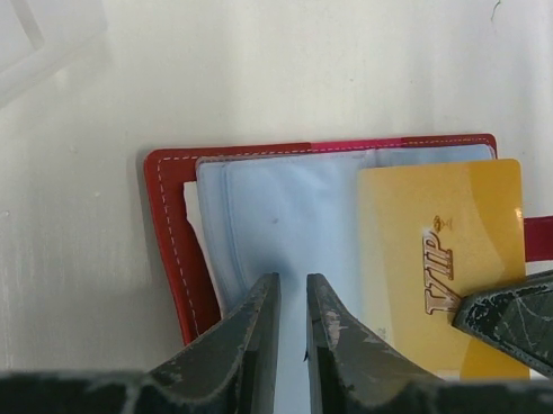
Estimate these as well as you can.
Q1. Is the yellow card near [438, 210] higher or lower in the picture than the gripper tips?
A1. higher

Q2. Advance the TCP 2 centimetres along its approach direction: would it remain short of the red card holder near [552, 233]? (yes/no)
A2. yes

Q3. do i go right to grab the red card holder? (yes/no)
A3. yes

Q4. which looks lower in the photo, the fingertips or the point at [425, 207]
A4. the fingertips

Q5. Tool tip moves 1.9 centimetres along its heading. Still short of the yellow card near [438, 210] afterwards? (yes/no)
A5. yes

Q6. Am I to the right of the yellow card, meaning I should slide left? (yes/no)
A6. no

